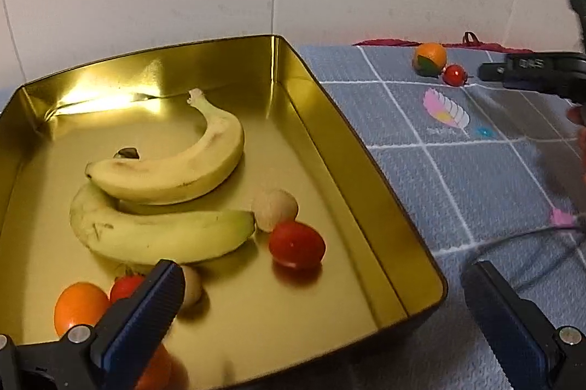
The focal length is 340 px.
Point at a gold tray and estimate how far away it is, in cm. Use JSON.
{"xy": [51, 135], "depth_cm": 24.7}
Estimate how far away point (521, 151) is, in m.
0.305
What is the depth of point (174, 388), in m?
0.131
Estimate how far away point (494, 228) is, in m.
0.229
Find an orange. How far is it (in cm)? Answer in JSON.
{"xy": [430, 57], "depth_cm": 37.0}
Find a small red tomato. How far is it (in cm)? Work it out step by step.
Pixel: (294, 244)
Edges: (269, 238), (324, 252)
Apparent size = sqrt((324 - 269)^2 + (252 - 238)^2) = 57 px
True size: about 3.2 cm
Distance = focal length * true size / apparent size = 340 * 3.2 / 57 = 19.1 cm
